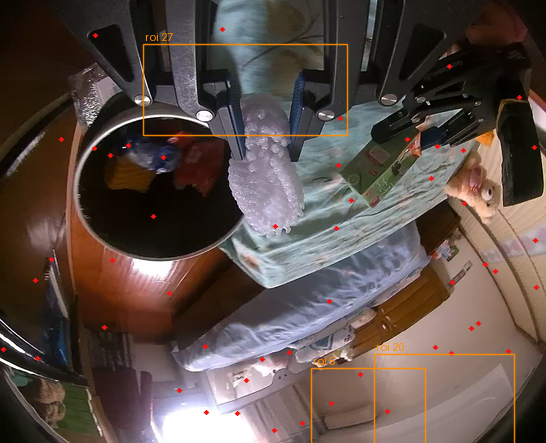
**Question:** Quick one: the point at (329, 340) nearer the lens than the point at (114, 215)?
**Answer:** No

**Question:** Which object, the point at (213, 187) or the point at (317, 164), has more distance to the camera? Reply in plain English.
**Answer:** The point at (213, 187) is the more distant one.

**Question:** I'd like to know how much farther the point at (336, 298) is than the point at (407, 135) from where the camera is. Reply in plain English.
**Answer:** I'd say 522 mm.

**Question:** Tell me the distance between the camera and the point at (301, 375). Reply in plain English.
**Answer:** 1846 mm from the camera.

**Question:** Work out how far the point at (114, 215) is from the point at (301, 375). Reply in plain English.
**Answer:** I get 2585 mm.

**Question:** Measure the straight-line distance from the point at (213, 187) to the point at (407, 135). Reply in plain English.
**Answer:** Straight line: 244 mm.

